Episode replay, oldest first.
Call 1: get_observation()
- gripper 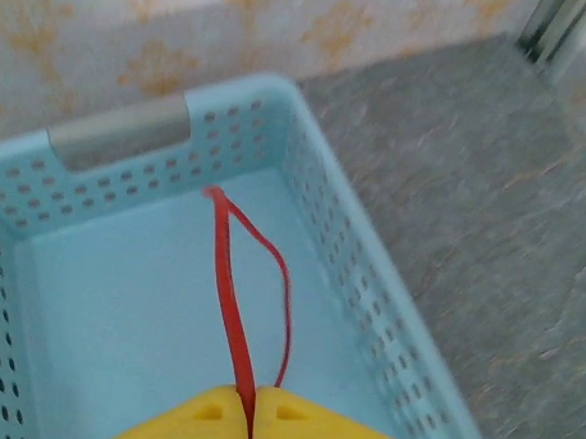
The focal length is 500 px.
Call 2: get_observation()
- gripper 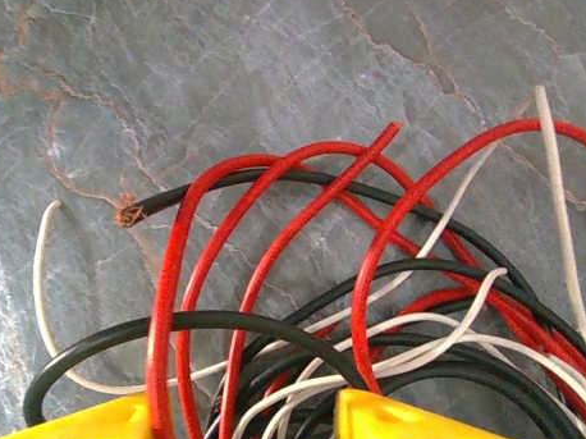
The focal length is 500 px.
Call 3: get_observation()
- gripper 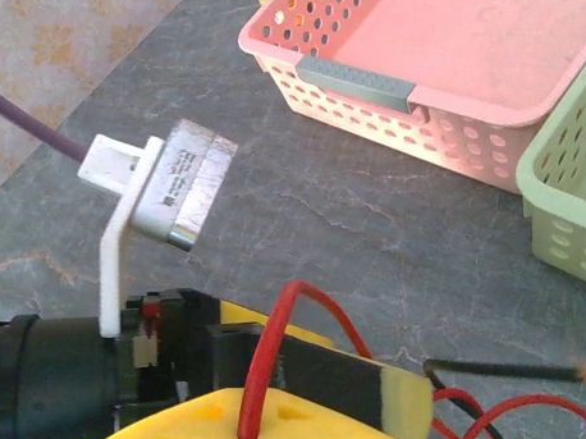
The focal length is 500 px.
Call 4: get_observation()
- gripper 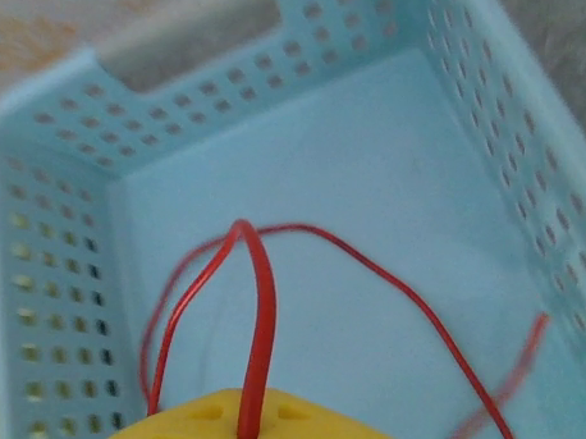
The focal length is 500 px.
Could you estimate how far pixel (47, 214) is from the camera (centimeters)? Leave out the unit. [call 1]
31.1
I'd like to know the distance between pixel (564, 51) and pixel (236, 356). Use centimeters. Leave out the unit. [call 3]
32.3
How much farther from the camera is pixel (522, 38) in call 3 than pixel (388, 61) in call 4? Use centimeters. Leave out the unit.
10.2
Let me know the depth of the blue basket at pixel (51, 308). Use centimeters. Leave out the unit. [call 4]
21.1
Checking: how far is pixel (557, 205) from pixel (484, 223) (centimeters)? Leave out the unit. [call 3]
9.9
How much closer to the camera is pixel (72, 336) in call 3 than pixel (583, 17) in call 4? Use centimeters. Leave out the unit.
8.4
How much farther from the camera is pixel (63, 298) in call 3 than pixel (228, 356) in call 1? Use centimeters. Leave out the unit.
9.7
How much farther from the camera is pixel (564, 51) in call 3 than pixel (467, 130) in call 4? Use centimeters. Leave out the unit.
11.0
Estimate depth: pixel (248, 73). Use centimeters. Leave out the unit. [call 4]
24.2
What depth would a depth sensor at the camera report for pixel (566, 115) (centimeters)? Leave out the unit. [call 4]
14.9
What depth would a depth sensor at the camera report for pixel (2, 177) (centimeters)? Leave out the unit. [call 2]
13.0
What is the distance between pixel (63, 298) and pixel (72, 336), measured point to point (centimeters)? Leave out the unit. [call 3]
26.6
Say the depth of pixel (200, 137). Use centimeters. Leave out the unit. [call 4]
27.3
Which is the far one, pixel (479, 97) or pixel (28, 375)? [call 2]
pixel (479, 97)
